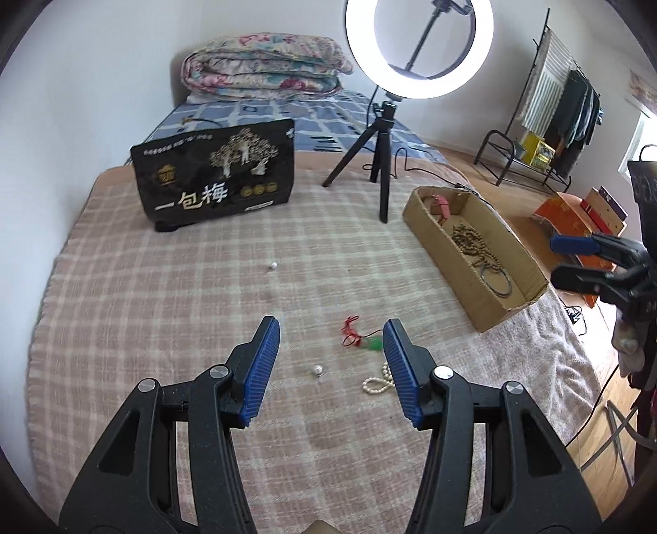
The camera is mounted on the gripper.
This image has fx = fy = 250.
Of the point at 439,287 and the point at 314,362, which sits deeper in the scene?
The point at 439,287

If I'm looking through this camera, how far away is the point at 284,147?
34.1 centimetres

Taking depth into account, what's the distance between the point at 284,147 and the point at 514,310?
38.7 centimetres

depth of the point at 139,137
55.2 centimetres

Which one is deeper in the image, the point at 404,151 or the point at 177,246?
The point at 404,151

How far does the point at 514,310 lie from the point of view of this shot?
25.3 centimetres

